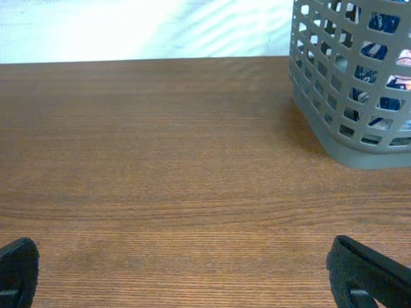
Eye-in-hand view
Between point (113, 266) and the white wall at pixel (91, 30), the nearer to the camera turns out to be point (113, 266).
From where the picture was taken, point (7, 87) is about 50.7 centimeters away.
Relative to the camera, point (408, 80) sits at a depth of 27.9 centimeters.
The distance from the camera to point (167, 130) is 40.1 centimeters.
The photo places point (383, 274) at a depth of 7.1 centimeters.
